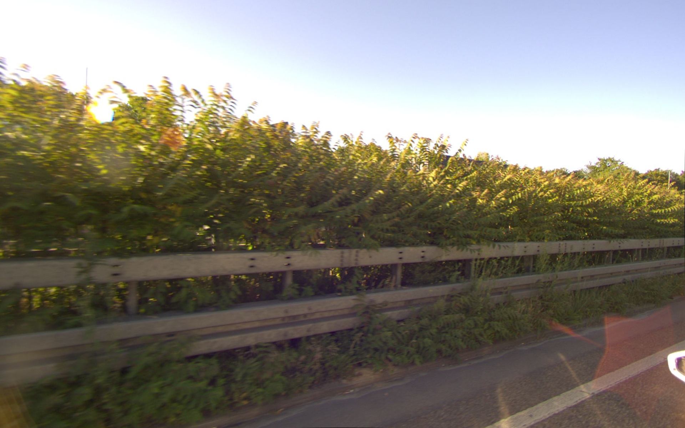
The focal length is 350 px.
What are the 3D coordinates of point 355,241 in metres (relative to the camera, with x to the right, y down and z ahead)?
(0.11, 0.25, 3.61)

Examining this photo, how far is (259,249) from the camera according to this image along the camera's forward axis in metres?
3.11

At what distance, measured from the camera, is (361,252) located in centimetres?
364

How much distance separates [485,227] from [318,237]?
308 cm

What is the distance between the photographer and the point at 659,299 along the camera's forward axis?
663cm

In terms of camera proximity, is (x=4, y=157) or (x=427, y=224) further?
(x=427, y=224)

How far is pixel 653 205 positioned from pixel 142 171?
9.72 m

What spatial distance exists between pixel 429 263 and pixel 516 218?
2.91m

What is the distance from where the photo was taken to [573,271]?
5383mm

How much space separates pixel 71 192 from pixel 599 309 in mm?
6987

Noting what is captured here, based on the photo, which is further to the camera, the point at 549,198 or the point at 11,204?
the point at 549,198

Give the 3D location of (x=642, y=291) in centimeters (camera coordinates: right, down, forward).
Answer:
(535, 130, 633)

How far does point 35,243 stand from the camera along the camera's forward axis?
2378 mm

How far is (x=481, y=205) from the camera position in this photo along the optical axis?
4.69 metres

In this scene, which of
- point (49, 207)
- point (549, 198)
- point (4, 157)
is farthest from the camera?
point (549, 198)

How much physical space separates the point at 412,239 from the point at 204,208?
2362 millimetres

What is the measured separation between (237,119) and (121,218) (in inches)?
61.0

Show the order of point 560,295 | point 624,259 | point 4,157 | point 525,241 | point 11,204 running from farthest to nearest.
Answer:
point 624,259, point 525,241, point 560,295, point 11,204, point 4,157

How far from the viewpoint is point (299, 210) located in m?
3.45

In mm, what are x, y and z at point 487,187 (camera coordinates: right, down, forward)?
(2284, -458, 5644)

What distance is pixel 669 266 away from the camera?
7613mm

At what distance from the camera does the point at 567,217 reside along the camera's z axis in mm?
6213

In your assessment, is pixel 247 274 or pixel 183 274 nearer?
pixel 183 274
